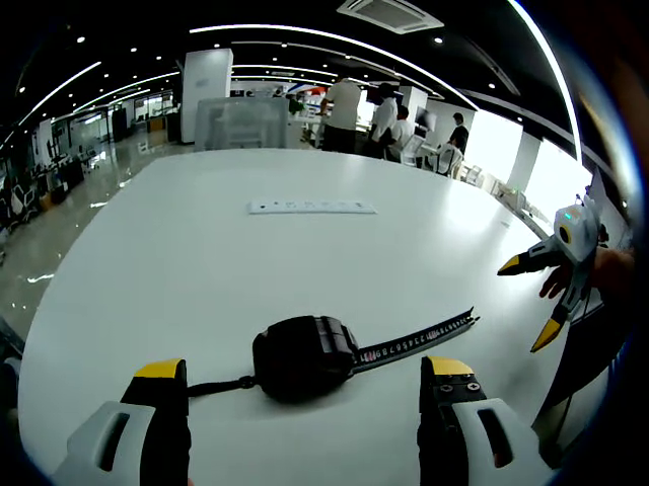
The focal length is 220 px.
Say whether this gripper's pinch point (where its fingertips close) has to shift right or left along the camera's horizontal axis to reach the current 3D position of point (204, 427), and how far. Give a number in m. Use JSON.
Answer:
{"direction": "left", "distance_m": 0.102}

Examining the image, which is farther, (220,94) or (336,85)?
(220,94)

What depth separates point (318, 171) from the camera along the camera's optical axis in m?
0.678

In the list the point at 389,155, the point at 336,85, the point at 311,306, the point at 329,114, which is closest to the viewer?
the point at 311,306

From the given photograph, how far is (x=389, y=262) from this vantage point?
1.161ft

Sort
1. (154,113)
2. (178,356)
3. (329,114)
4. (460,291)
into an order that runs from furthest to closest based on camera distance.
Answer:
1. (154,113)
2. (329,114)
3. (460,291)
4. (178,356)

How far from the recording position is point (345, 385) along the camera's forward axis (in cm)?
19.0

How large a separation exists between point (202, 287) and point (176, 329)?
0.232 feet

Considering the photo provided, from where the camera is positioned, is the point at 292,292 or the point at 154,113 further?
the point at 154,113

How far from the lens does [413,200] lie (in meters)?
0.618

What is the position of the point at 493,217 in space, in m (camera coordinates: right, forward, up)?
(0.871, 0.757, 0.188)

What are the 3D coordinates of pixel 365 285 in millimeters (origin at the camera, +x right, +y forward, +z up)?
(77, 305, -42)

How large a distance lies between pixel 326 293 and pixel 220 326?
0.140 metres

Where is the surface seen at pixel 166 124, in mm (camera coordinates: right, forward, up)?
(-3592, 3706, 3279)

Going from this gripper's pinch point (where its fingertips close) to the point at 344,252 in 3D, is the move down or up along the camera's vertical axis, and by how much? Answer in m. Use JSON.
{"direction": "up", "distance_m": 0.065}

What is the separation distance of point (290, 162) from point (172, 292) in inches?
24.49

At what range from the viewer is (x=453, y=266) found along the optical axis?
377 millimetres

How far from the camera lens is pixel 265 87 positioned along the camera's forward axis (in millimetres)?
5168

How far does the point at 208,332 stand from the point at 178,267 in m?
0.123

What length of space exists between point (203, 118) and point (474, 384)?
1135 mm

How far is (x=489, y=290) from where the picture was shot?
0.337 m

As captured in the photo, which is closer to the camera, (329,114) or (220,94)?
(329,114)

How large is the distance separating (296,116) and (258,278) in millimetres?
3748

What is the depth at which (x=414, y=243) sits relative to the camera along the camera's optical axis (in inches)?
16.48

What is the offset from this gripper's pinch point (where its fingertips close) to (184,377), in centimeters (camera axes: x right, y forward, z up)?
(-6.2, -4.0, 0.3)

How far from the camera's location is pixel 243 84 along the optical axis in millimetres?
4861

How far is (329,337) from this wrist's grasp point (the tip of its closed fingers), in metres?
0.033
